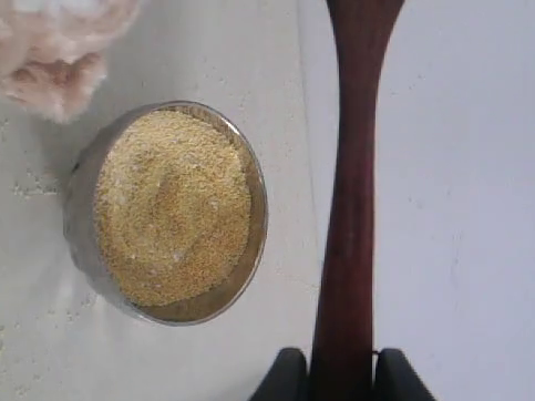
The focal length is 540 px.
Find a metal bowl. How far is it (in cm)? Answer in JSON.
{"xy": [198, 309], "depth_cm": 36.3}
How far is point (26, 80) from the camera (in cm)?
21.6
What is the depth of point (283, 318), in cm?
52.8
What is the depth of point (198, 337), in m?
0.44
